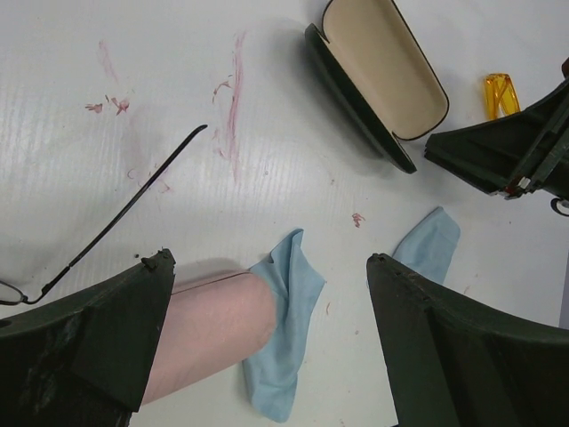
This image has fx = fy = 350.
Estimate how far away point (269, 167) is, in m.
0.289
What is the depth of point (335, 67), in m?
0.267
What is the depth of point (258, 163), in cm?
28.3
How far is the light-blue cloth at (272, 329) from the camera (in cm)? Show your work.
Real size ≈ 15.2 cm
Endpoints: (253, 406), (299, 230)
Size in pixels = √((299 − 253)² + (406 − 230)²) = 182 px
Distance = focal length × real size / size in pixels = 350 × 15.2 / 182 = 29.2 cm
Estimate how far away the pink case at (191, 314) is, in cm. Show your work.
Real size ≈ 6.5 cm
Endpoints: (178, 284), (217, 371)
Size in pixels = √((217 − 178)² + (371 − 284)²) = 95 px
Distance = focal length × real size / size in pixels = 350 × 6.5 / 95 = 23.9 cm
